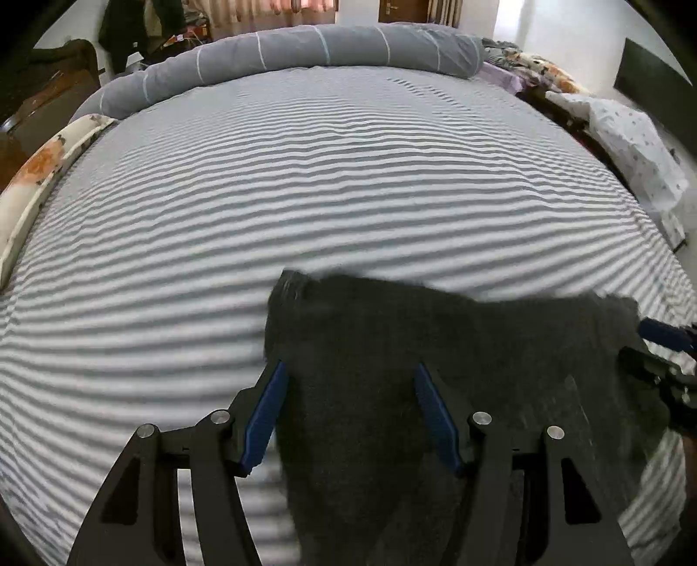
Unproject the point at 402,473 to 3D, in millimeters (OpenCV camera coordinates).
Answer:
(24, 82, 101)

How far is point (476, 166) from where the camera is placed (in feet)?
0.91

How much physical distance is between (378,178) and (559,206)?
0.25 m

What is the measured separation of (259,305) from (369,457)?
10.8cm

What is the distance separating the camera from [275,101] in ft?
1.22

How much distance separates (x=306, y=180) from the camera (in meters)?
0.23

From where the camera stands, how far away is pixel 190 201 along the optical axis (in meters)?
0.21

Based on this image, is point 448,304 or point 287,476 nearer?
point 287,476

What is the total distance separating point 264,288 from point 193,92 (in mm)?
738

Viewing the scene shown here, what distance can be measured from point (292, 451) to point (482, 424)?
0.08 m

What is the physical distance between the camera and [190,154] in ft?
0.88

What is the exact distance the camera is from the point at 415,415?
4.46 inches

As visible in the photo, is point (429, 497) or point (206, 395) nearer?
point (429, 497)

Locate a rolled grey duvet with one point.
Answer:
(305, 48)

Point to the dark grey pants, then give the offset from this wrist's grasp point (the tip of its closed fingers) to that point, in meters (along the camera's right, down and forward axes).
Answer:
(436, 348), offset (0.046, -0.006, 0.003)

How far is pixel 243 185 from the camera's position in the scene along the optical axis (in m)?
0.23

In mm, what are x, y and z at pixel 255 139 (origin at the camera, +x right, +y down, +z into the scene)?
(-118, -193, 281)

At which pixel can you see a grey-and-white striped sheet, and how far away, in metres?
[349, 174], 0.241 metres

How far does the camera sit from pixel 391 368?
0.405 feet

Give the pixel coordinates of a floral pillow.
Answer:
[39, 174]
